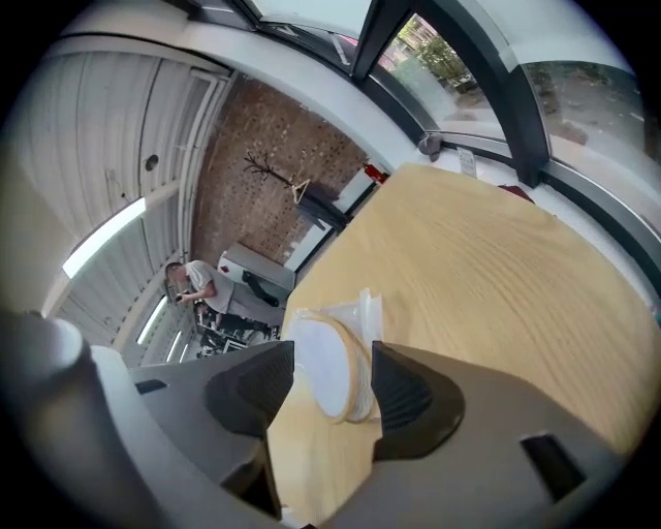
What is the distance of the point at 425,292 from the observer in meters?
0.164

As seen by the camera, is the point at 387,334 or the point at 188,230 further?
the point at 188,230

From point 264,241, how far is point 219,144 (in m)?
1.938

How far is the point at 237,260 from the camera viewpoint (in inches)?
107.15

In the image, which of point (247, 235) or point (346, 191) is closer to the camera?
point (346, 191)

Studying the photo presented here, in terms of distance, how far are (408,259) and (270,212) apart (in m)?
2.866

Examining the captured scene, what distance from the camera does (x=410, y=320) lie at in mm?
164

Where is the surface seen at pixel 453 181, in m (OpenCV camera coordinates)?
(0.187, -0.131, 0.185)

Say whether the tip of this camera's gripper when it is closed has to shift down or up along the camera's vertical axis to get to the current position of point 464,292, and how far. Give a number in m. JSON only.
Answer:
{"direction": "up", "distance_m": 0.027}

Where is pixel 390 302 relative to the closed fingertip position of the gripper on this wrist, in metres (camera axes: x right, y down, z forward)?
(0.087, -0.005, 0.094)

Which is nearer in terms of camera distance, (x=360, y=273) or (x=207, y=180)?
(x=360, y=273)

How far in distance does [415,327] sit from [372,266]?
133mm

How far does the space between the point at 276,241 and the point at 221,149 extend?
6.287ft

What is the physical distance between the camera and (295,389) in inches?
11.25

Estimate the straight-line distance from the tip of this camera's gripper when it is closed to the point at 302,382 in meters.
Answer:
0.261

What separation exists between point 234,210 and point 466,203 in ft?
10.678

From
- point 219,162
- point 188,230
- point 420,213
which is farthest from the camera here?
point 188,230

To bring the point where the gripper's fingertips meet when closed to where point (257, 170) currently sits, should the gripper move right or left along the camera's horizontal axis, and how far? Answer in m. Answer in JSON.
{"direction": "left", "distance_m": 1.070}

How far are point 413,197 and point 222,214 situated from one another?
11.065 ft

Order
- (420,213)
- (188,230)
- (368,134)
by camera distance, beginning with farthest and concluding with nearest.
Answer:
1. (188,230)
2. (368,134)
3. (420,213)

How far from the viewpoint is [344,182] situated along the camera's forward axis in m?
2.264

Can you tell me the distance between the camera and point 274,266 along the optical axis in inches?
129.11

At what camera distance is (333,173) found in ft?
7.125

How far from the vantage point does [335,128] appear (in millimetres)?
1730

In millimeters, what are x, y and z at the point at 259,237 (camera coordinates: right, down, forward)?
(-1453, -603, 2969)

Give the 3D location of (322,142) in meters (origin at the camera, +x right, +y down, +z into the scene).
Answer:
(-0.124, -1.764, 1.862)

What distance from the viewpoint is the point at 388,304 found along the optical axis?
20.1cm
